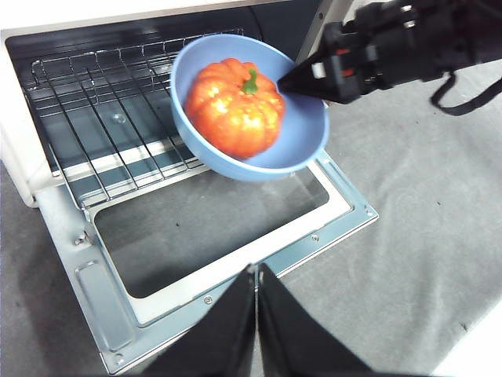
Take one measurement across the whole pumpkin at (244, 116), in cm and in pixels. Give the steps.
Real span ≈ 9.0 cm
Edge pixels: (199, 72), (273, 143)
Span in pixels = √((273 − 199)² + (143 − 72)²) = 103 px
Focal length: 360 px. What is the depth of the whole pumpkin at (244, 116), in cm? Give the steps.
Distance = focal length × real span ÷ span in pixels = 360 × 9.0 ÷ 103 = 31.5 cm
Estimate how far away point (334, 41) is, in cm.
28.9
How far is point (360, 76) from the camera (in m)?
0.296
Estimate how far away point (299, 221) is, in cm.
35.8
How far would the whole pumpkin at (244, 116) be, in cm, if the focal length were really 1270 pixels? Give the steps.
Distance = focal length × real span ÷ span in pixels = 1270 × 9.0 ÷ 103 = 111.0 cm
